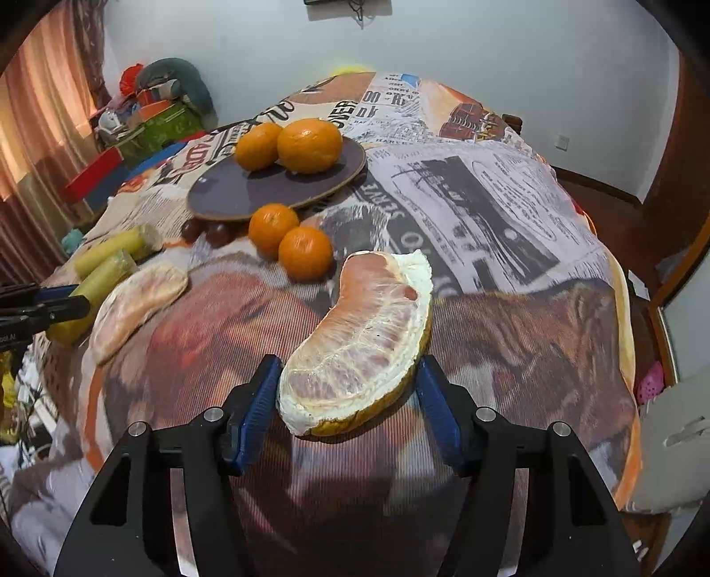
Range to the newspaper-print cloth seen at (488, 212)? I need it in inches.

Approx. 8.8 inches

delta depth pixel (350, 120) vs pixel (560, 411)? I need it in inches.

Approx. 11.5 inches

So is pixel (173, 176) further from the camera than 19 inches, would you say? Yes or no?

No

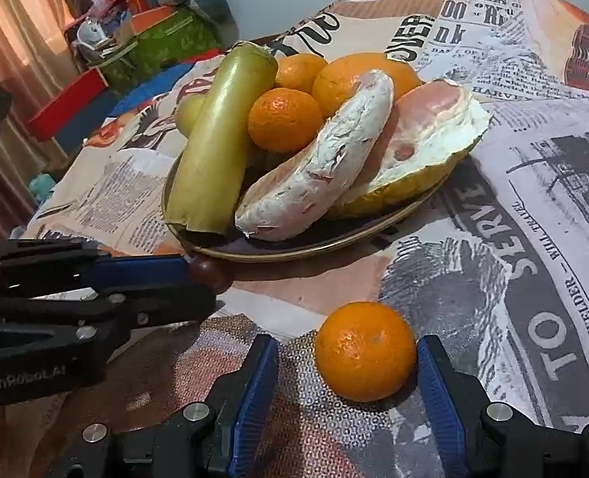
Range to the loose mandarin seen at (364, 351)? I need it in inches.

Approx. 4.0 inches

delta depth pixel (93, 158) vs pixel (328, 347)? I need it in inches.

Approx. 11.6 inches

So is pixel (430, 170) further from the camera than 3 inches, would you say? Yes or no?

Yes

